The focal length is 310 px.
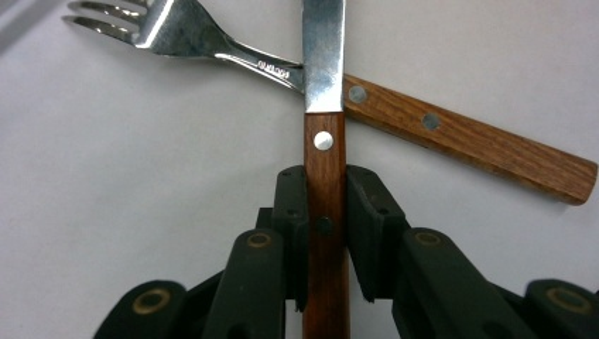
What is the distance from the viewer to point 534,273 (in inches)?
4.49

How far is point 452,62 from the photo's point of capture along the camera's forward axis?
0.12 m

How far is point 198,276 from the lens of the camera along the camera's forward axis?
0.372 feet

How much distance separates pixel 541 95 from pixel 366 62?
0.07 m

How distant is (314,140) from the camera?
0.09m

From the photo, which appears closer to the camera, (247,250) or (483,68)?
(247,250)

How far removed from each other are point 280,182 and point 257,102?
44 millimetres

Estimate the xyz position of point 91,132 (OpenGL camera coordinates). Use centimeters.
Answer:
(-8.0, 1.4, -11.7)

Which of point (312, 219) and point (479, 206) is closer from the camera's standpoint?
point (312, 219)

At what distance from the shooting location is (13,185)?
115 millimetres

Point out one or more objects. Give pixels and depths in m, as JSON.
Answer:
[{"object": "fork", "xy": [212, 43], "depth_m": 0.108}, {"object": "knife", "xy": [325, 85], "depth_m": 0.092}]

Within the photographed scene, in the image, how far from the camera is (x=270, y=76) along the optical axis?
111 mm

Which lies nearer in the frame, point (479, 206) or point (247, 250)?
point (247, 250)

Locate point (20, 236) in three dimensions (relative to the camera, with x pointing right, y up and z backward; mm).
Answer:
(-104, -25, -114)

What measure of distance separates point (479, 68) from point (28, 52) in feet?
0.58

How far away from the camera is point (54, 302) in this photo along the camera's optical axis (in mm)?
112

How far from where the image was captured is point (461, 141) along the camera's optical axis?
0.11 meters

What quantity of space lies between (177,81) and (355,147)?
0.240 feet
